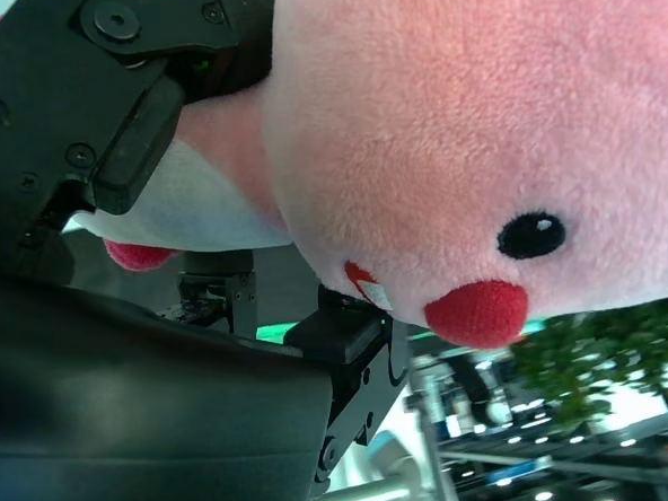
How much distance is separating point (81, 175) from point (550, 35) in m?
0.071

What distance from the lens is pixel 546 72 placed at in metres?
0.066

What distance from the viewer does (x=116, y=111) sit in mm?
65

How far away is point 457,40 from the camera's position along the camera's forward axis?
68mm

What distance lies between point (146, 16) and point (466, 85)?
50 mm

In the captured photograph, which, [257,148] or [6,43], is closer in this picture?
[6,43]

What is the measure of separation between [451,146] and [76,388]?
0.063 meters

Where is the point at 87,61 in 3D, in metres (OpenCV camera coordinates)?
(-0.035, -0.027, 0.064)

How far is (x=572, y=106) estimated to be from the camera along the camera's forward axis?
0.066 meters

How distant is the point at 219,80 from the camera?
0.261 feet

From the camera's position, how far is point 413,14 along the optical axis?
6.9 centimetres

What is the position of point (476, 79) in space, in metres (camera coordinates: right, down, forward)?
(0.022, -0.026, 0.068)

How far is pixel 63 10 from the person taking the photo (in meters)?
0.064

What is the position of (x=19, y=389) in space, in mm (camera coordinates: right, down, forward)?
(-35, 16, 50)

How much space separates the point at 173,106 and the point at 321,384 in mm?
54

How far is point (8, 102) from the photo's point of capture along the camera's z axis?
0.060 metres

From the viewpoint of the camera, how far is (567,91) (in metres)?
0.066

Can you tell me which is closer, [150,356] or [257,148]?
[150,356]

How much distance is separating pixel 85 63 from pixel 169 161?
0.079ft

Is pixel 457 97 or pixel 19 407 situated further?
pixel 457 97

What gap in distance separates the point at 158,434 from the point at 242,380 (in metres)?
0.014
